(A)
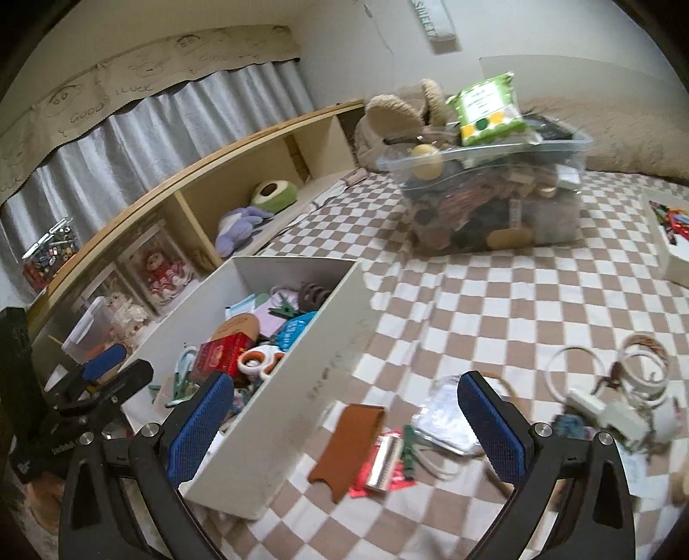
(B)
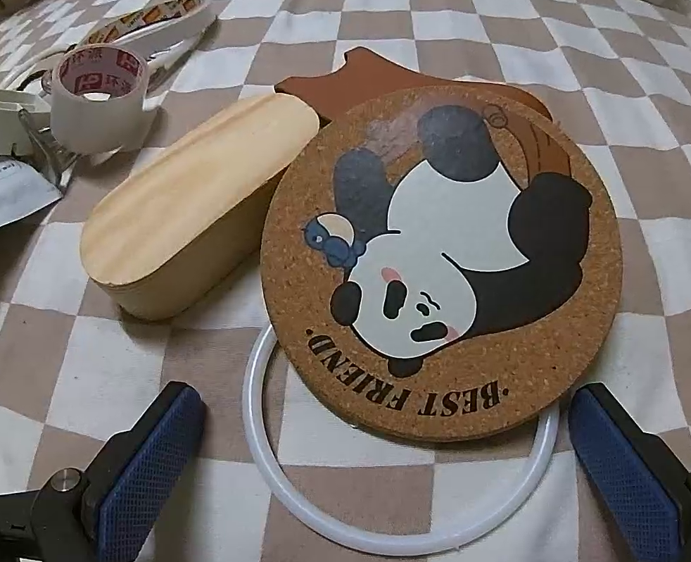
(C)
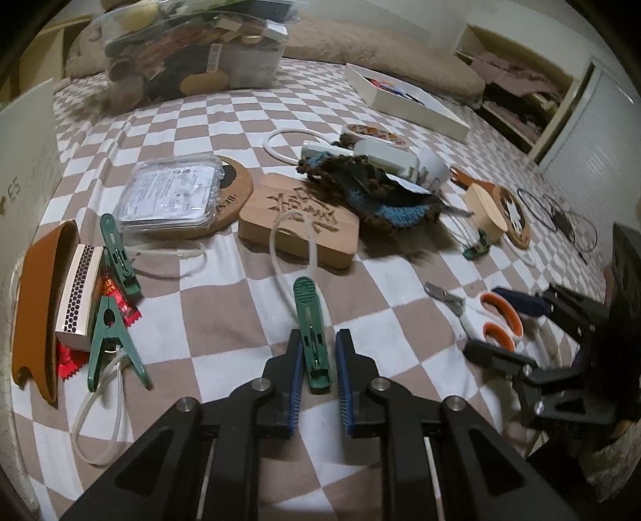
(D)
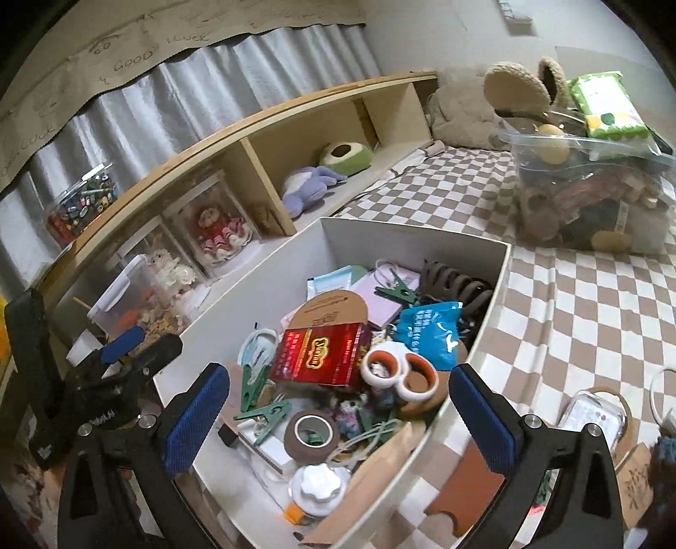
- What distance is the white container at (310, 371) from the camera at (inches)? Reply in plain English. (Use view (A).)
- The distance from the camera to the white container at (310, 371) is 10.0 inches.
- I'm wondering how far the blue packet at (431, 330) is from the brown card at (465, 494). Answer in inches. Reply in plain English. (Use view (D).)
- The brown card at (465, 494) and the blue packet at (431, 330) are 6.0 inches apart.
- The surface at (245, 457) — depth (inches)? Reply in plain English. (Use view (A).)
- The surface at (245, 457) sits 7.3 inches from the camera.
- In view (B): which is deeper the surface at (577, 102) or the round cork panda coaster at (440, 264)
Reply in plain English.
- Comparing how far the surface at (577, 102) and the round cork panda coaster at (440, 264) are from the camera, the farther is the surface at (577, 102).
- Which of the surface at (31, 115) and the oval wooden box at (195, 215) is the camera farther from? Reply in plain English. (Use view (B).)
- Checking the surface at (31, 115) against the oval wooden box at (195, 215), the farther from the camera turns out to be the surface at (31, 115).
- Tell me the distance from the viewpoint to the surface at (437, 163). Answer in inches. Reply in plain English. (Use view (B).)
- The surface at (437, 163) lies at roughly 4.3 inches from the camera.
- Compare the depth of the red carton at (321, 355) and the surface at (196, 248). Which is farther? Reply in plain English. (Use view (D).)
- Comparing how far the red carton at (321, 355) and the surface at (196, 248) are from the camera, the farther is the surface at (196, 248).
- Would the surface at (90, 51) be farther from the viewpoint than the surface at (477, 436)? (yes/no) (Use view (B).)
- Yes.
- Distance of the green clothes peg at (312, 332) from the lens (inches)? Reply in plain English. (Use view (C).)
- From the lens, the green clothes peg at (312, 332) is about 4.1 inches away.
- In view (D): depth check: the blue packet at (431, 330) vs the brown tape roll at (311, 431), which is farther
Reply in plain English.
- Of the blue packet at (431, 330) and the brown tape roll at (311, 431), the camera is farther from the blue packet.
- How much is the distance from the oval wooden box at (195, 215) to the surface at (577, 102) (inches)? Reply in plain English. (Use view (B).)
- The vector from the oval wooden box at (195, 215) to the surface at (577, 102) has a length of 6.4 inches.
